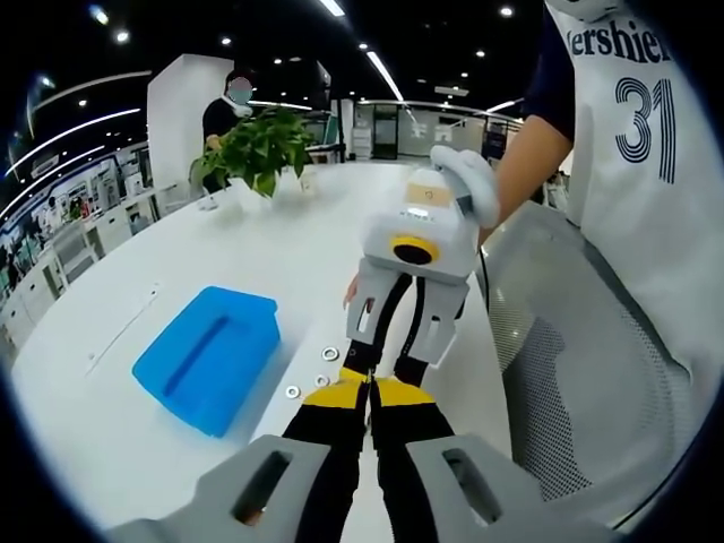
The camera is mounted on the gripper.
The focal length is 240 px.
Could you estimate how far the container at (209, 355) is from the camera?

23.7 cm.

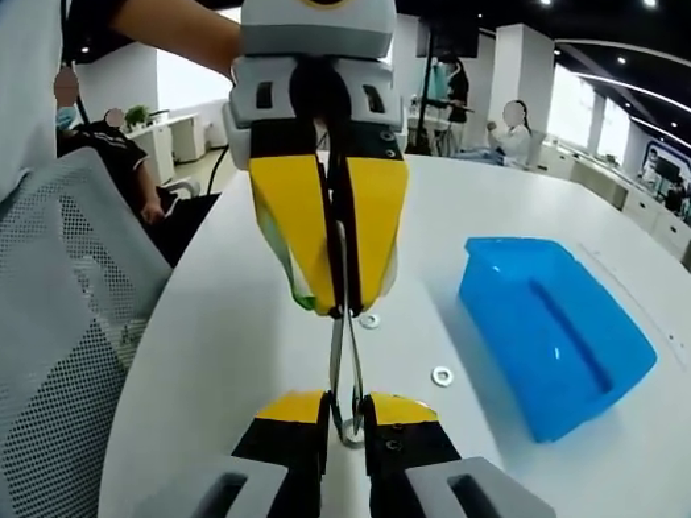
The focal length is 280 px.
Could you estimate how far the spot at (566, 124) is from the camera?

335.6 cm.

